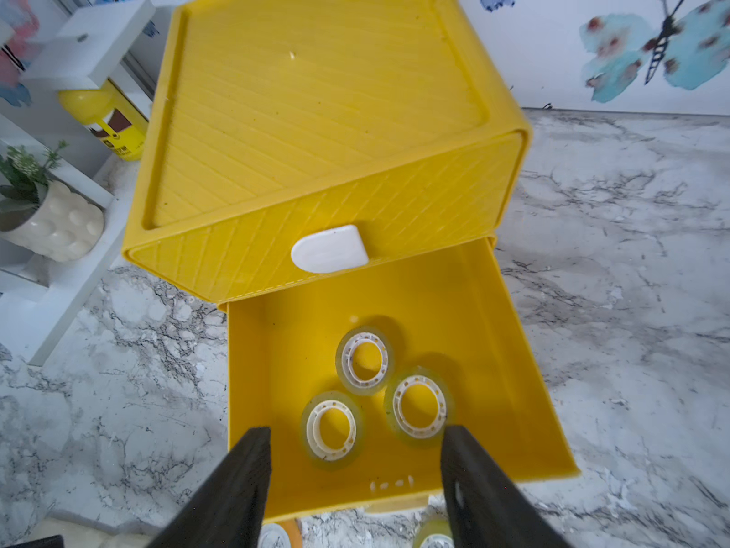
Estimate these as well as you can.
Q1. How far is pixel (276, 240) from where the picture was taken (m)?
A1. ~0.15 meters

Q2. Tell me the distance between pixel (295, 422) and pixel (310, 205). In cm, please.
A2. ~16 centimeters

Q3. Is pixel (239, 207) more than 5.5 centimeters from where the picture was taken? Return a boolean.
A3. true

